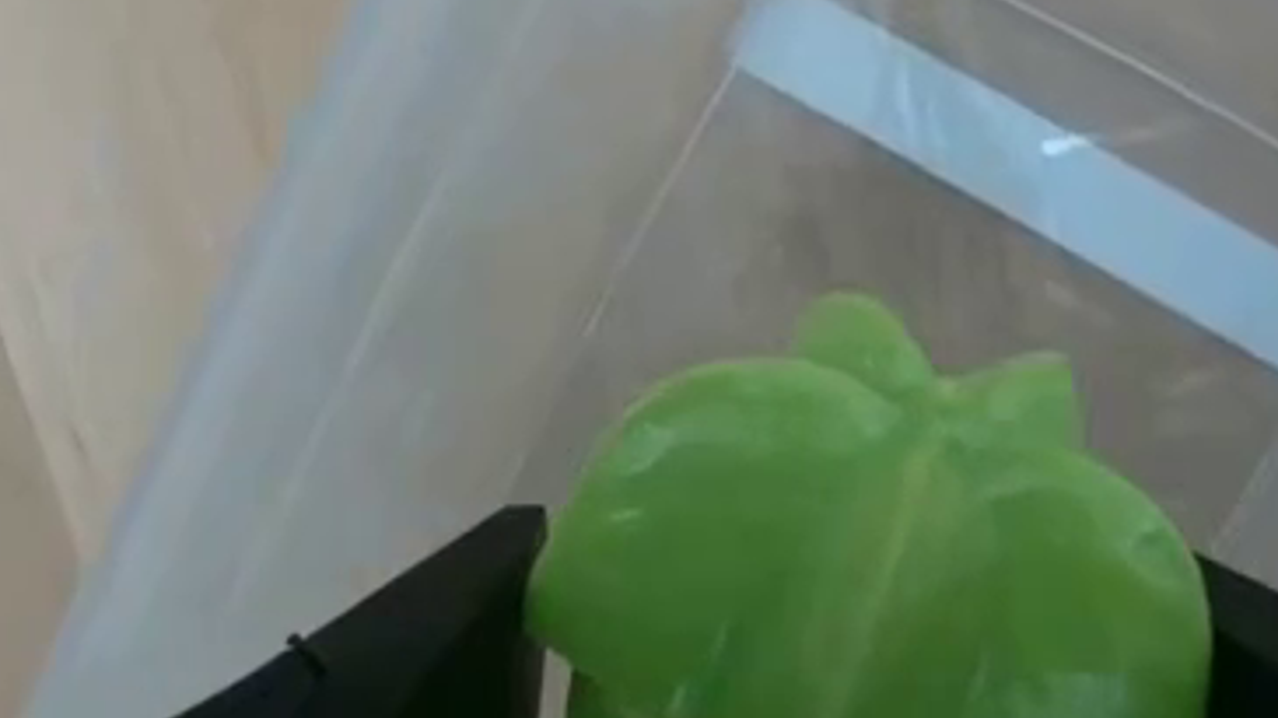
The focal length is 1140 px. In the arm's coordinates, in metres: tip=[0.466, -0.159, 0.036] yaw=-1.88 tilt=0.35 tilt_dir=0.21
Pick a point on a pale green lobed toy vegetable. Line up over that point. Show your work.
Pale green lobed toy vegetable: pixel (873, 649)
Where the gripper would land: (793, 549)
Error right in the image ≈ 0.008 m
Error up in the image ≈ 0.001 m
Image right, in the arm's axes = (cos(yaw), sin(yaw)) = (cos(-1.88), sin(-1.88)) = (-0.304, -0.953)
Image up, in the arm's axes = (-sin(yaw), cos(yaw)) = (0.953, -0.304)
Move = error right × image right + error up × image up = 0.008 × (-0.304, -0.953) + 0.001 × (0.953, -0.304) = (-0.001, -0.008) m
Target = tip + move = (0.466, -0.159) + (-0.001, -0.008) = (0.465, -0.167) m
Distance to move = √((-0.001)² + (-0.008)²) = 0.008 m
Lined up before the move (within 0.02 m)? 0.008 < 0.02, so yes
